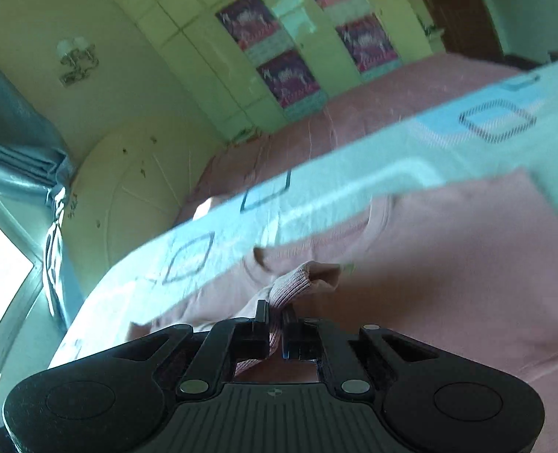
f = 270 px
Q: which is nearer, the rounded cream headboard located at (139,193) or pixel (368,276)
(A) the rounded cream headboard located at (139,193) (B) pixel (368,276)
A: (B)
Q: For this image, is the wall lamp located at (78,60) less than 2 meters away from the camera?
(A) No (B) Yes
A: (B)
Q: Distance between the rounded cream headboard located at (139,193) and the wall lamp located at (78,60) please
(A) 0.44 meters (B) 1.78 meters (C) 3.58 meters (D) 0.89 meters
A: (D)
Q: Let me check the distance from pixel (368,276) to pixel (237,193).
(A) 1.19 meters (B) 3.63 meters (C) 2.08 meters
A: (A)
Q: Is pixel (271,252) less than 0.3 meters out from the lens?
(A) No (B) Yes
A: (A)
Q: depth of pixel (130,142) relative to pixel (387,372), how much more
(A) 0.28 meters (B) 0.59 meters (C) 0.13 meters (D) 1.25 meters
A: (D)
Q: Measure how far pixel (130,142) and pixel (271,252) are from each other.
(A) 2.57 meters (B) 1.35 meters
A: (B)
